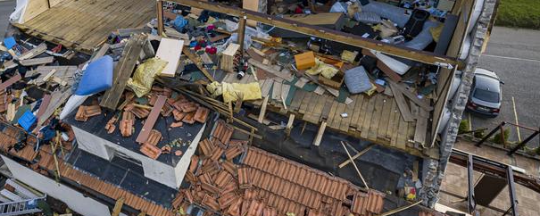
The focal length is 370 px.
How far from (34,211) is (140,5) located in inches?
436

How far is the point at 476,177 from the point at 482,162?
6328 mm

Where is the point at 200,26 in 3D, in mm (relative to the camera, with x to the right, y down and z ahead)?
(-3223, -3732, 16425)

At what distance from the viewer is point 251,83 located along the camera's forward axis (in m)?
13.2

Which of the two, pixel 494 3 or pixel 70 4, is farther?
pixel 70 4

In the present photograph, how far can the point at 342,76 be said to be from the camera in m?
13.9

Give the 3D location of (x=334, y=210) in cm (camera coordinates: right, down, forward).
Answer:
(182, 301, 1134)

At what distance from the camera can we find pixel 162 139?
36.5 feet

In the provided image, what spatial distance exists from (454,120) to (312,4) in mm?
10846

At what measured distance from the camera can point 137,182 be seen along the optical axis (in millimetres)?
11792

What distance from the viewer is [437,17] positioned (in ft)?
59.3

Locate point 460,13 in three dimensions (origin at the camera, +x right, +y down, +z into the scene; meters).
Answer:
(7.12, -3.62, 15.13)

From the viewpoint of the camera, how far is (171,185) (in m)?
11.6

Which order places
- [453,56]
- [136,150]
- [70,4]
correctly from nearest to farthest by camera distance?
[136,150]
[453,56]
[70,4]

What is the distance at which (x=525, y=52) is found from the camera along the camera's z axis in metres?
32.6

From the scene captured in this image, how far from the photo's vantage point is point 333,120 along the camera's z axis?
41.4 feet

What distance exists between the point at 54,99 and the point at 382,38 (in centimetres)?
1429

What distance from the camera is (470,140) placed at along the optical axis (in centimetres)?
2329

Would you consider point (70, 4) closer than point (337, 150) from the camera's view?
No

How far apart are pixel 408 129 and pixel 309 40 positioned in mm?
5504

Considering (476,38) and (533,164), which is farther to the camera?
(533,164)

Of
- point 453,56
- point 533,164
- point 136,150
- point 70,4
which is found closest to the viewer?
point 136,150

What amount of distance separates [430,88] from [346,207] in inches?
221
